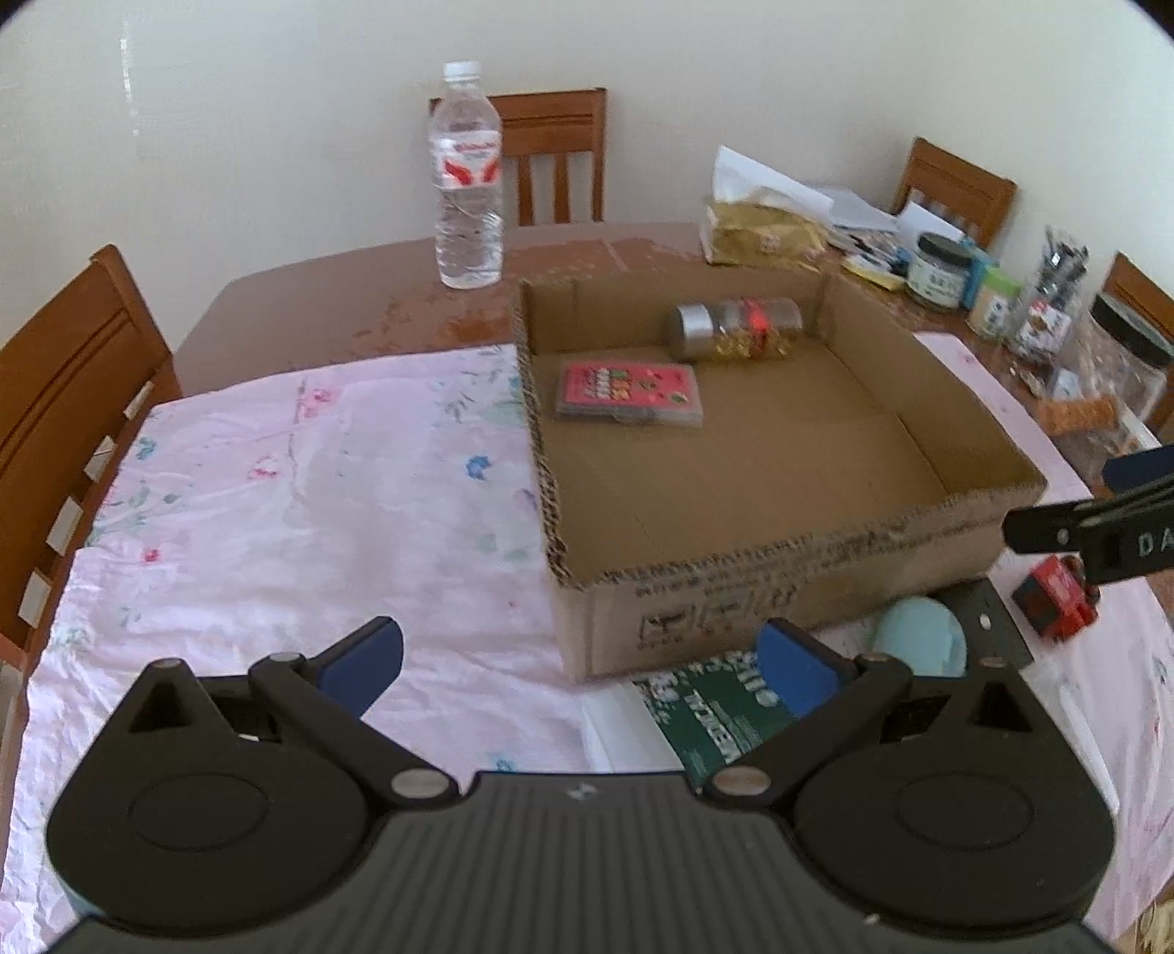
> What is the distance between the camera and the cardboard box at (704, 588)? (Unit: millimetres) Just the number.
182
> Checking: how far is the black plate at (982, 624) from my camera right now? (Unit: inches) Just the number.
8.8
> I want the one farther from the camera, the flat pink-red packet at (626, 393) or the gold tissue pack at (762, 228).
gold tissue pack
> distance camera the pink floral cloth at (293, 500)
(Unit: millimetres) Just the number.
291
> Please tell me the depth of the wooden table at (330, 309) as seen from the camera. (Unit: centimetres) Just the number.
47.2
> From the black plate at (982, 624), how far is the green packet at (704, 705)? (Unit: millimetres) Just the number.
179
